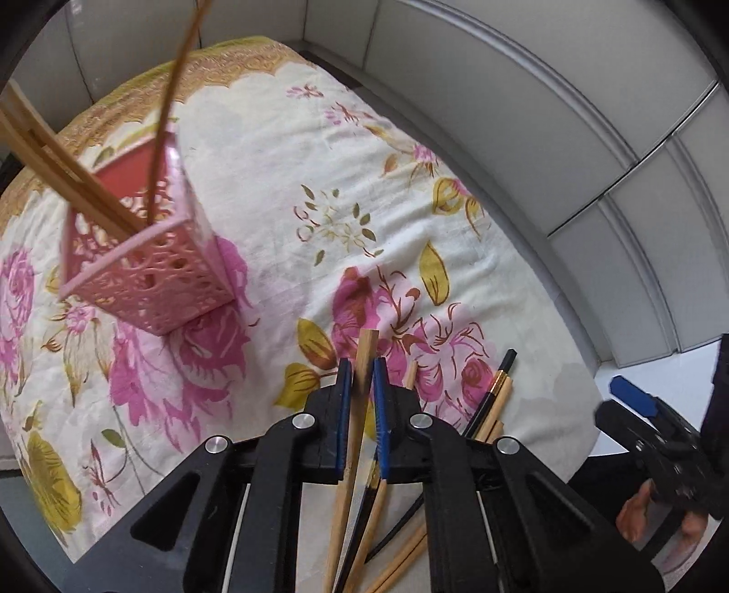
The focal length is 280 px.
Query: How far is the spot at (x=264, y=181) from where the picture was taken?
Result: 214 millimetres
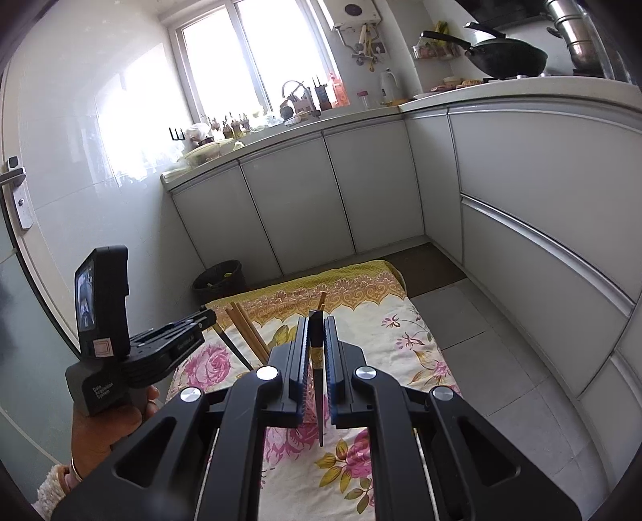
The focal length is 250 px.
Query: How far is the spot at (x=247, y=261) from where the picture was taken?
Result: 1256 millimetres
